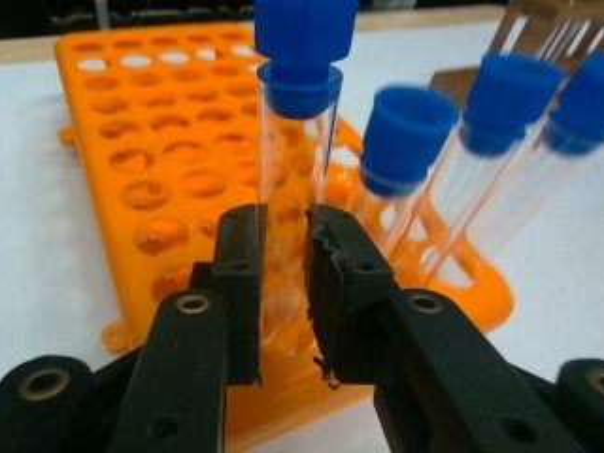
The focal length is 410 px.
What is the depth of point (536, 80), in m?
0.08
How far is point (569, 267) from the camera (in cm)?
21.6
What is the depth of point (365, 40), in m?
0.41
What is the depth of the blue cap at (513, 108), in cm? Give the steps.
True size ≈ 1.5 cm
Edges: (472, 88), (536, 120)
Size in the image = sqrt((536 - 472)^2 + (120 - 88)^2) = 72 px
Distance = focal length * true size / size in the image = 410 * 1.5 / 72 = 8.5 cm
